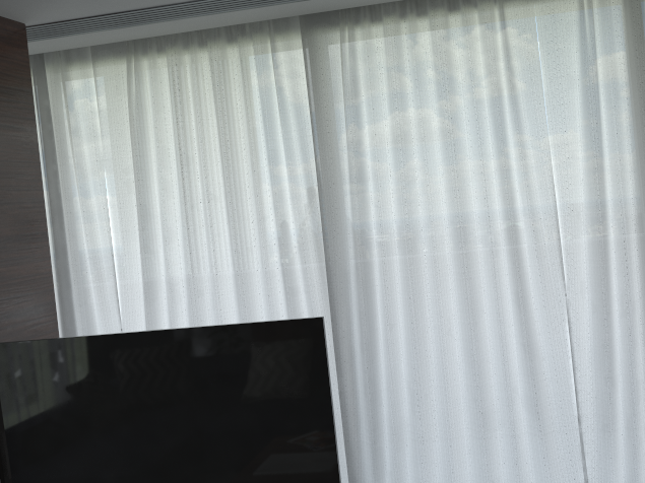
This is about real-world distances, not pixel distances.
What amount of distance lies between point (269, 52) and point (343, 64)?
0.40 m

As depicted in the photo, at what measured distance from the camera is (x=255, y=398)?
3.02m

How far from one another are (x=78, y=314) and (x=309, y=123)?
1.52 metres

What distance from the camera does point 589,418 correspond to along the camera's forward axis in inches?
160

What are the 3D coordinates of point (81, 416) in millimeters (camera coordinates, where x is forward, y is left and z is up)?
(3176, 830, -604)

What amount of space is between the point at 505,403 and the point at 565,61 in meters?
1.59

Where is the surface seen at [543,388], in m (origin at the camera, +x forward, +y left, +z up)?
(4.11, -1.02, -0.68)

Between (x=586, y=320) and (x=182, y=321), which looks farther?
(x=182, y=321)

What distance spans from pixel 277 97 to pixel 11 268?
4.79 feet

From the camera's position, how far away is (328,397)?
296 cm

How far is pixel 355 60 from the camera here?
420cm

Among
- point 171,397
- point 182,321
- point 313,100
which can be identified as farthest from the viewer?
point 182,321

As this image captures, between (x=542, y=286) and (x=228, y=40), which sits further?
(x=228, y=40)

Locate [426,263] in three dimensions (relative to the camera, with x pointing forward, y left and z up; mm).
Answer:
(4212, -489, -102)

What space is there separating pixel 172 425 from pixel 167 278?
4.96 feet

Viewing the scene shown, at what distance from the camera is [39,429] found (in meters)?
3.22

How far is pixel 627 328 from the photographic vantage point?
157 inches

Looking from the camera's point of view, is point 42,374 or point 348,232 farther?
point 348,232

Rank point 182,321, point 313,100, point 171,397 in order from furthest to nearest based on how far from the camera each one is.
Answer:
point 182,321 > point 313,100 > point 171,397

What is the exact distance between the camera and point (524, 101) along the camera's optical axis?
4053 millimetres

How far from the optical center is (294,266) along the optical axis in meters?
4.38

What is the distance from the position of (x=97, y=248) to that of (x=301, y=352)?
200cm

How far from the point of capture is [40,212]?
3.83 m
